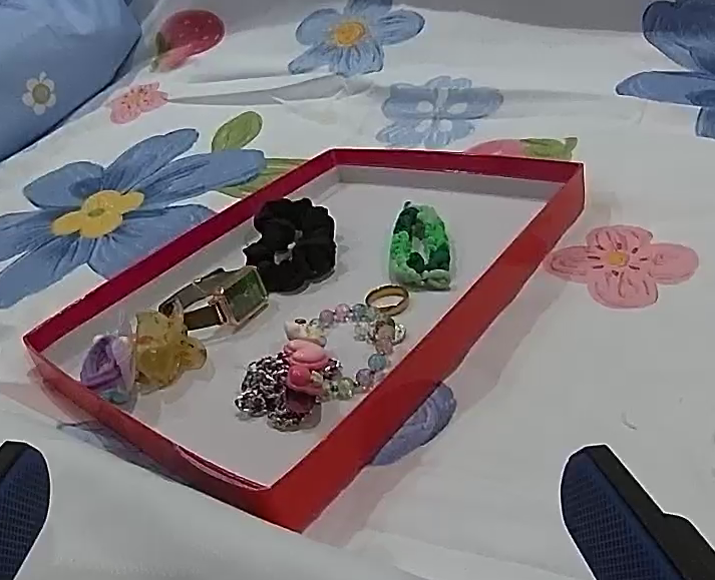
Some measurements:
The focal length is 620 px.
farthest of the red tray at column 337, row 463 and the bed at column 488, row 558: The red tray.
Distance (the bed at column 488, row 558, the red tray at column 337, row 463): 6.3 cm.
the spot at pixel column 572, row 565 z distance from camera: 17.2 cm.
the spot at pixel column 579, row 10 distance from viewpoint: 52.5 cm.
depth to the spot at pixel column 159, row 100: 66.0 cm.
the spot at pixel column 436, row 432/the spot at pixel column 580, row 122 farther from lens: The spot at pixel column 580, row 122.
